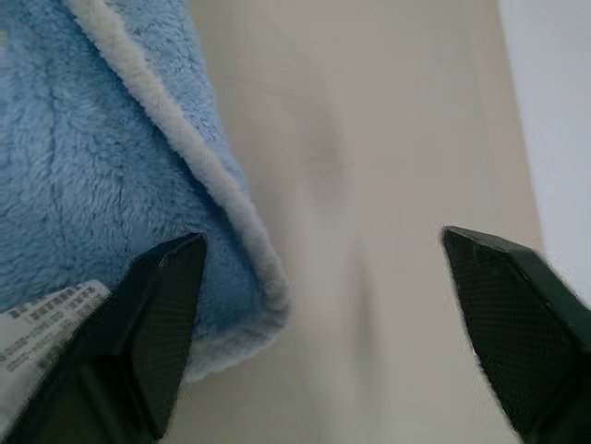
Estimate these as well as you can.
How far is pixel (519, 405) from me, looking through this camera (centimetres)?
6.9

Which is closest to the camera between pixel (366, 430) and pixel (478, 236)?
pixel (478, 236)

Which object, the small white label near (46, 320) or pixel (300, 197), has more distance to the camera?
pixel (300, 197)

